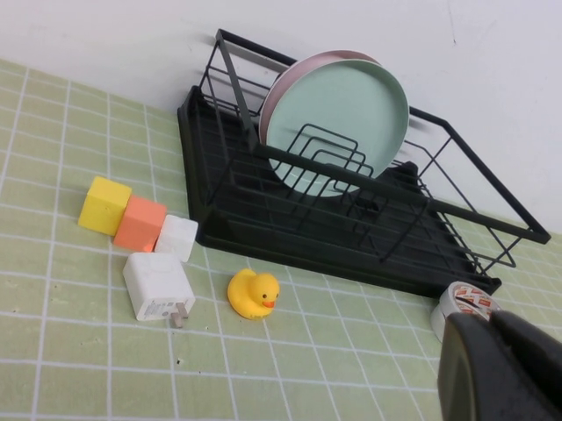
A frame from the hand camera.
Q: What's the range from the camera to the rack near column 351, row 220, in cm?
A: 71.9 centimeters
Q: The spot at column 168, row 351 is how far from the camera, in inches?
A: 16.8 inches
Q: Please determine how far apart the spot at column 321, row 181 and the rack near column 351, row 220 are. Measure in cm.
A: 6.7 centimeters
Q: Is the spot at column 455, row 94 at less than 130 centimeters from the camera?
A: Yes
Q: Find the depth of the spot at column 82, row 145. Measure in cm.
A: 59.9 centimeters
